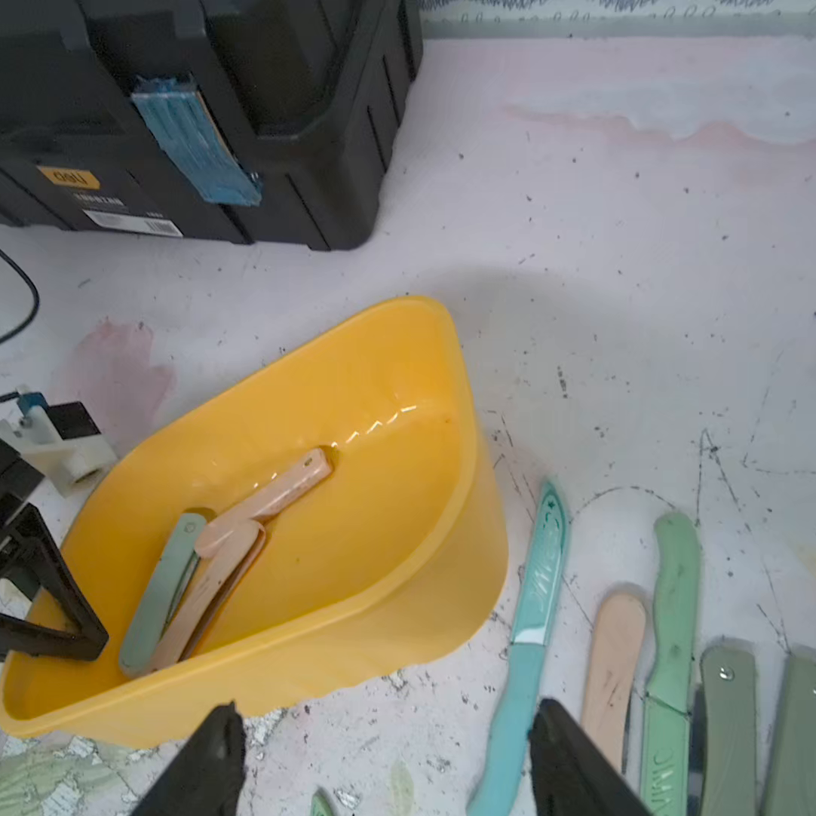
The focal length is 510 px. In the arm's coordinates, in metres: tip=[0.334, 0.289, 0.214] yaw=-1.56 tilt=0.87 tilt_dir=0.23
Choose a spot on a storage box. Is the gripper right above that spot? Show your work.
Storage box: pixel (406, 620)
Where the gripper would land: (471, 685)
Offset right in the image ≈ -0.013 m
Offset up in the image ≈ 0.024 m
Image right, in the arm's axes = (cos(yaw), sin(yaw)) = (cos(-1.56), sin(-1.56)) = (0.011, -1.000)
Image up, in the arm's axes = (-sin(yaw), cos(yaw)) = (1.000, 0.011)
Move = offset right × image right + offset up × image up = -0.013 × (0.011, -1.000) + 0.024 × (1.000, 0.011) = (0.024, 0.013) m
Goal = tip + move = (0.334, 0.289) + (0.024, 0.013) = (0.358, 0.302) m
Distance to move = √(0.024² + 0.013²) = 0.027 m
Lined up (within 0.02 m)? 0.027 ≥ 0.02, so no
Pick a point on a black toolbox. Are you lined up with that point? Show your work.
Black toolbox: pixel (99, 118)
Where the gripper would land: (471, 685)
Offset right in the image ≈ -0.188 m
Offset up in the image ≈ 0.288 m
Image right, in the arm's axes = (cos(yaw), sin(yaw)) = (cos(-1.56), sin(-1.56)) = (0.011, -1.000)
Image up, in the arm's axes = (-sin(yaw), cos(yaw)) = (1.000, 0.011)
Move = offset right × image right + offset up × image up = -0.188 × (0.011, -1.000) + 0.288 × (1.000, 0.011) = (0.286, 0.191) m
Goal = tip + move = (0.334, 0.289) + (0.286, 0.191) = (0.620, 0.480) m
Distance to move = √(0.286² + 0.191²) = 0.344 m
Lined up (within 0.02 m)? 0.344 ≥ 0.02, so no
